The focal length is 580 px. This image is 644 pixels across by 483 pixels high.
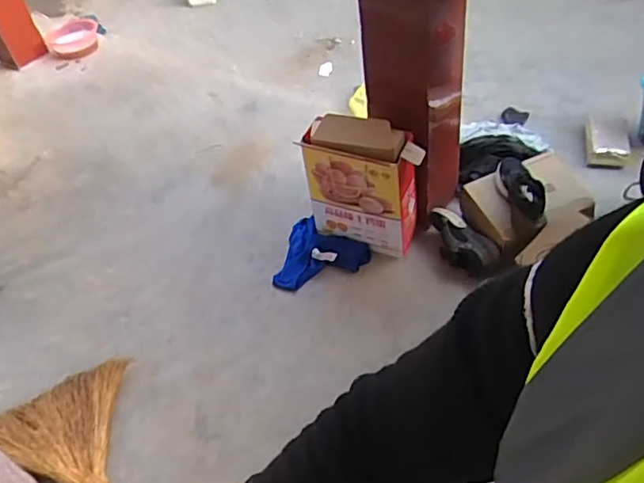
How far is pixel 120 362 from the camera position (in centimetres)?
167.0

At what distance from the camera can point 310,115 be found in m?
2.545

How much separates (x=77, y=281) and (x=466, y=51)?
1.848 m

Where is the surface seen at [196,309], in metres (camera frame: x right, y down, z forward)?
(-0.396, 0.215, 1.825)

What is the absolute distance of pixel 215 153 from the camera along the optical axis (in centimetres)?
242.7

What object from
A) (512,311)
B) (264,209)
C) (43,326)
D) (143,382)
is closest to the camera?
(512,311)

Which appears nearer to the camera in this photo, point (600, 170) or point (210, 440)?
point (210, 440)

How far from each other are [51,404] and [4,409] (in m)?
0.140

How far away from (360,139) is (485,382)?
1.320 meters

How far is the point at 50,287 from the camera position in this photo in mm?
2020

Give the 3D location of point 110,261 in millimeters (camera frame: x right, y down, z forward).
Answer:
(-747, 71, 2052)

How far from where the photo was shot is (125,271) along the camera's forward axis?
6.581 ft

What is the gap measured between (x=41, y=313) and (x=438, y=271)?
4.248 feet

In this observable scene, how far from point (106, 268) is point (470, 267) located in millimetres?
1229

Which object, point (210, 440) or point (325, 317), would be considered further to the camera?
point (325, 317)

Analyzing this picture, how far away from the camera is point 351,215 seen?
5.921 ft

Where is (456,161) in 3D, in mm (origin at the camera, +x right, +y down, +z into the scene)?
(438, -261, 1888)

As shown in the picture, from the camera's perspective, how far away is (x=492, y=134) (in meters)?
1.946

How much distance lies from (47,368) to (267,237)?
0.860 m

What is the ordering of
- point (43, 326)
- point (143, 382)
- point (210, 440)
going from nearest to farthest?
point (210, 440) → point (143, 382) → point (43, 326)

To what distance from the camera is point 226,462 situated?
55.54 inches

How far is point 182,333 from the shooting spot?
5.775 ft

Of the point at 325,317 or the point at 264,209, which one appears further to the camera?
the point at 264,209
